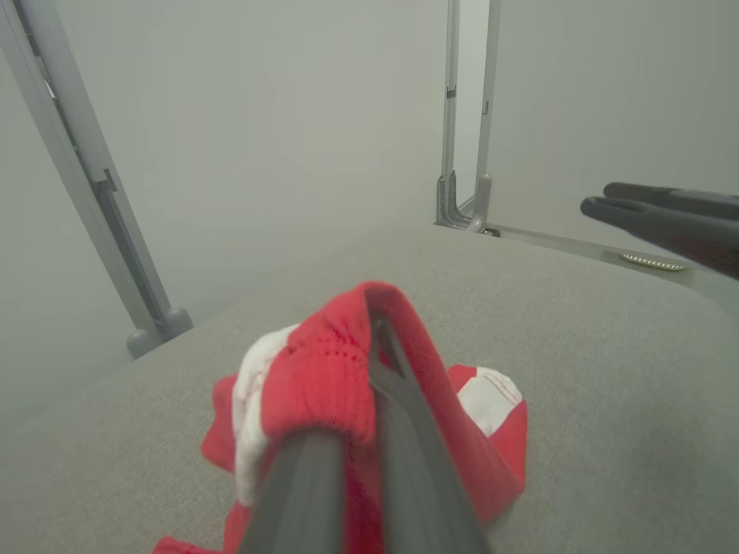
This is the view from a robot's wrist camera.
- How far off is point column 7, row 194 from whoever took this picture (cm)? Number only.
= 46.5
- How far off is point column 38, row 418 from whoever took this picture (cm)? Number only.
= 32.8
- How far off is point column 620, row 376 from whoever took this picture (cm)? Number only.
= 31.4
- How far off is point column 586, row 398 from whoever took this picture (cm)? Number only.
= 29.8
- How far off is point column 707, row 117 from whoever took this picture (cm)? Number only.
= 87.9
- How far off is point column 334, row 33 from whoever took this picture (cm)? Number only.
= 81.7
